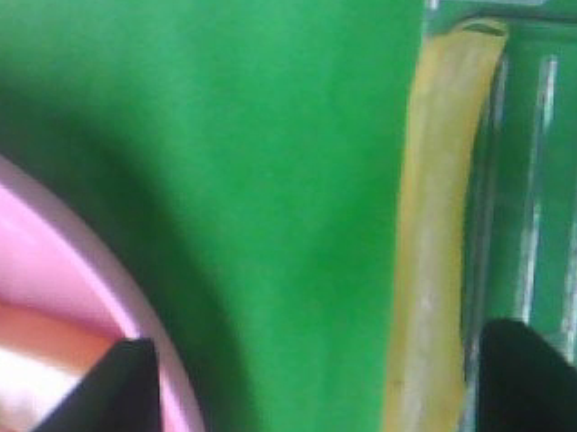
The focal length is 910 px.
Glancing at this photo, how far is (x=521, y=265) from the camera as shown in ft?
0.716

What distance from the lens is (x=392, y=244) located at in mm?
222

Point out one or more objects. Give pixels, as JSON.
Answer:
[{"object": "cheese", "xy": [429, 302]}]

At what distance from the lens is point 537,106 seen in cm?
21.1

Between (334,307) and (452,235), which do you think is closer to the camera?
(452,235)

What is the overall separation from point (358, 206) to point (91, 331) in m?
0.072

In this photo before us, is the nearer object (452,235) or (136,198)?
(452,235)

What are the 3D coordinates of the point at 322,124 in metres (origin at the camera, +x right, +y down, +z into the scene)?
(0.008, -0.022, 0.219)

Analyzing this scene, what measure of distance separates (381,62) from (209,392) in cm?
9.5

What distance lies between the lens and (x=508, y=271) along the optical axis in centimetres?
21.9

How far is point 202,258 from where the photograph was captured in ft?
0.753

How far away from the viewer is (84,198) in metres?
0.231

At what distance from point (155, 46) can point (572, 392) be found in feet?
0.495

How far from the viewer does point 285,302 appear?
228mm

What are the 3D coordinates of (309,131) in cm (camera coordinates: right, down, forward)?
(0.5, -2.1, 21.9)

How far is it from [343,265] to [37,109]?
0.086m

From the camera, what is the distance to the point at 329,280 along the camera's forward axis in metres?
0.226
